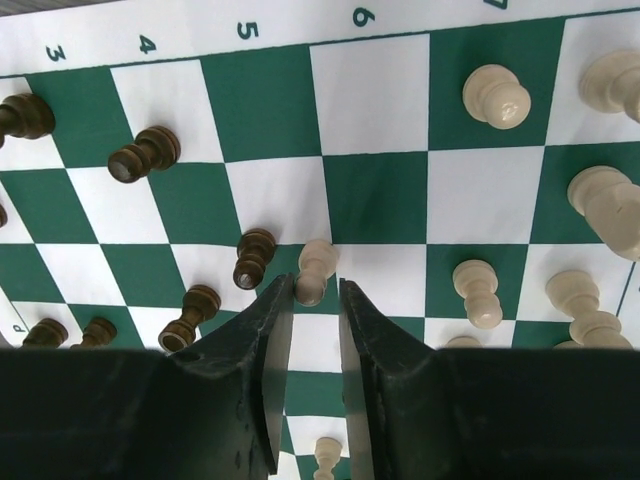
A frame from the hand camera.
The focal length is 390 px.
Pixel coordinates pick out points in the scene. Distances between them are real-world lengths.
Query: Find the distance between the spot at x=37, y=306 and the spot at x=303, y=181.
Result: Between the spot at x=37, y=306 and the spot at x=303, y=181, the distance is 173 millimetres.
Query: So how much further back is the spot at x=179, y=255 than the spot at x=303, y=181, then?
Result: The range offset of the spot at x=179, y=255 beyond the spot at x=303, y=181 is 29 millimetres.
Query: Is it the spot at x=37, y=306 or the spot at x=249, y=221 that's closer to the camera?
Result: Depth-wise, of the spot at x=37, y=306 and the spot at x=249, y=221, the nearer is the spot at x=249, y=221.
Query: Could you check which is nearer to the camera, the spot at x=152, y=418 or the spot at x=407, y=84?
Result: In the comparison between the spot at x=152, y=418 and the spot at x=407, y=84, the closer to the camera is the spot at x=152, y=418.
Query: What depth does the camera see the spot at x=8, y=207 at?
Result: The image puts the spot at x=8, y=207 at a depth of 180 millimetres.
